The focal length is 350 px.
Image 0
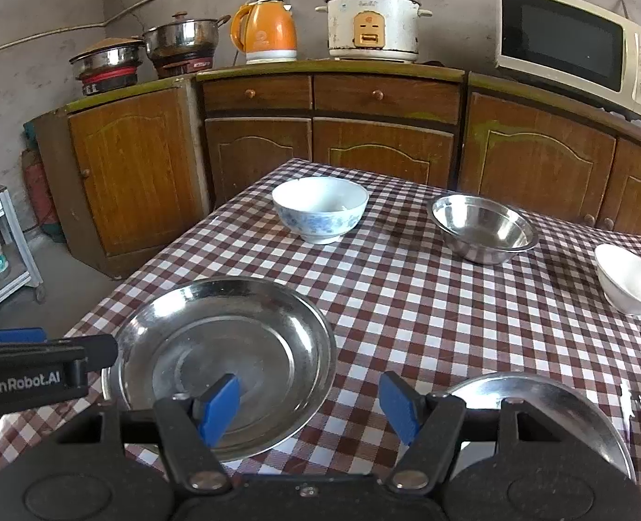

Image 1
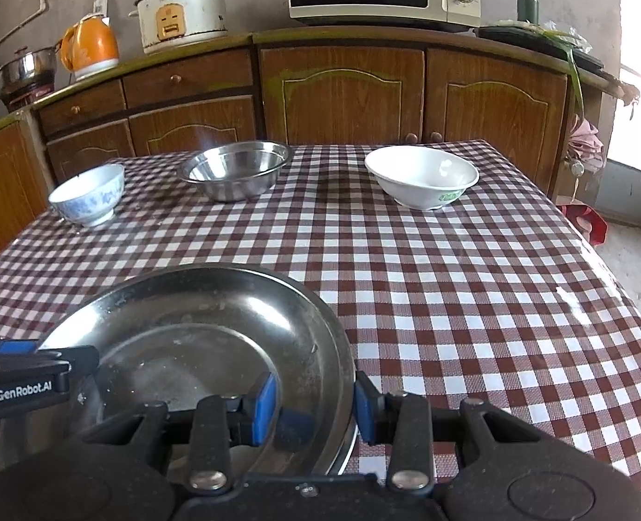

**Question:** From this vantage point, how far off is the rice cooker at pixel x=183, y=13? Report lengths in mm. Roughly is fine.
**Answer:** 714

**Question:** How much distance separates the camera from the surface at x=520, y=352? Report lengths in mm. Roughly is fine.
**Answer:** 231

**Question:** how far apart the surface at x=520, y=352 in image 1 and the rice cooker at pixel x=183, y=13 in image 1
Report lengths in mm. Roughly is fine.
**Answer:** 1042

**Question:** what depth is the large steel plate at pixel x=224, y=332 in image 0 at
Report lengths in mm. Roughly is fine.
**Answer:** 334

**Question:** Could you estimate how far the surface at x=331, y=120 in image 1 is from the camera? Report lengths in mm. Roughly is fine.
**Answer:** 761

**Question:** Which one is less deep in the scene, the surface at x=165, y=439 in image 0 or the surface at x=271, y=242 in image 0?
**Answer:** surface at x=165, y=439 in image 0

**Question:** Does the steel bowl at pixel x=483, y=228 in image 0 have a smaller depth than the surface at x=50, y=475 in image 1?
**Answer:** No.

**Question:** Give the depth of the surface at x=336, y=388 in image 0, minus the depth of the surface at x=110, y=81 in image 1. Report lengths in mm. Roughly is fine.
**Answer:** -443

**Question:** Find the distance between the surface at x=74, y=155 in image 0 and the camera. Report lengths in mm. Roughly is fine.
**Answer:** 882

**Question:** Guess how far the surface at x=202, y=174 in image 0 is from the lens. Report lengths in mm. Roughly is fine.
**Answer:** 1101

